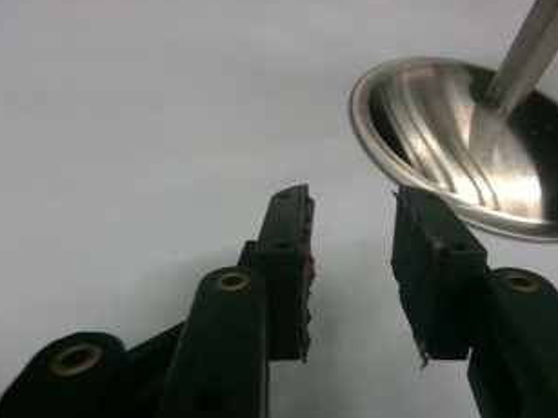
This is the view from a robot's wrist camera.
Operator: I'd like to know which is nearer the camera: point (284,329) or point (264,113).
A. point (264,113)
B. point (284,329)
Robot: B
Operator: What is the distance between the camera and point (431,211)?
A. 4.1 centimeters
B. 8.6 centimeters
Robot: B
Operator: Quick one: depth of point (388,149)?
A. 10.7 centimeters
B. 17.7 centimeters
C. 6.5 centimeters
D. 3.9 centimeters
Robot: B
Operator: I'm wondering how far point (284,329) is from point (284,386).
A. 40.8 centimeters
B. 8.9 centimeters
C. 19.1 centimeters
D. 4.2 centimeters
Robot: D
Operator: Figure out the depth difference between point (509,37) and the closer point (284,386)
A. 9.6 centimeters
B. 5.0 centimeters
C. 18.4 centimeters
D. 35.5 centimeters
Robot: C
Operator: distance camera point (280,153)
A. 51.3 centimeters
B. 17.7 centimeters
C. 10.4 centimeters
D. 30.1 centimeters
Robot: B
